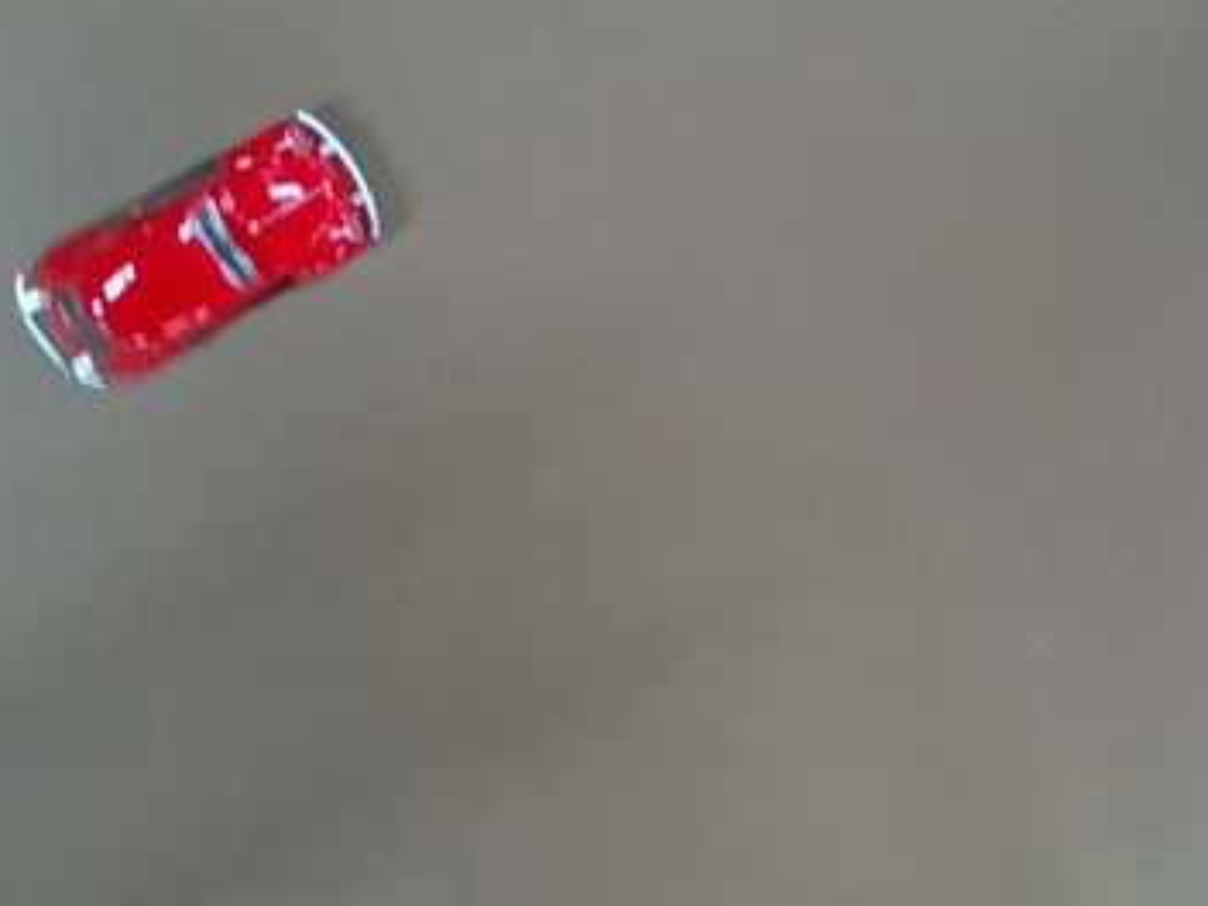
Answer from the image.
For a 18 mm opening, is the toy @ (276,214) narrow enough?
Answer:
No
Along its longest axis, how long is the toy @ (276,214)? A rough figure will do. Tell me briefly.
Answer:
My estimate is 120 mm.
